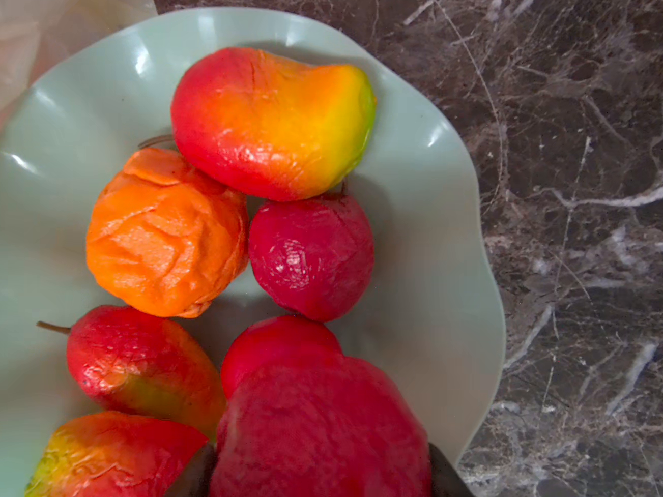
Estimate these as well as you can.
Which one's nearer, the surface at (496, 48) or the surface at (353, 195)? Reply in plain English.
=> The surface at (353, 195), it seems.
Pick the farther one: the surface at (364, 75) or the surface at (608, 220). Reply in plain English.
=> Probably the surface at (608, 220).
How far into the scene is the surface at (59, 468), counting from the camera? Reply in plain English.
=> The surface at (59, 468) sits about 112 millimetres away.
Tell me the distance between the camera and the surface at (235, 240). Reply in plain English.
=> Maybe 152 millimetres.
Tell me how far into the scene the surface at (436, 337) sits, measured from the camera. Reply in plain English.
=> It's 145 millimetres away.
